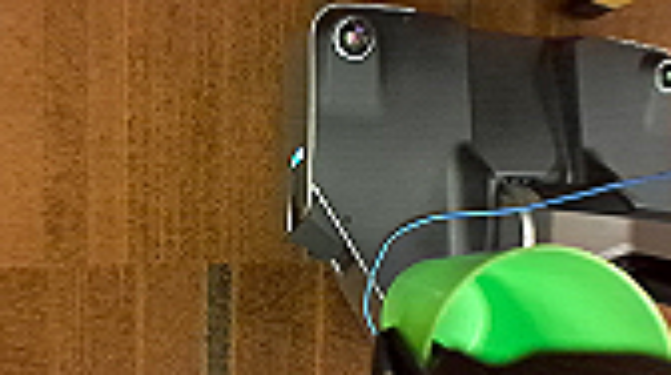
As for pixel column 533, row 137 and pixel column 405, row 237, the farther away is pixel column 533, row 137.
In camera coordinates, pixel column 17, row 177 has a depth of 61.5 centimetres.
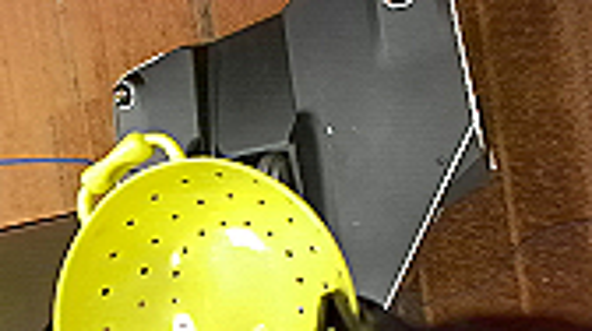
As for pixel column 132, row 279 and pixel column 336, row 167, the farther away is pixel column 336, row 167.
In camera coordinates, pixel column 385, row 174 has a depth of 39.9 centimetres.
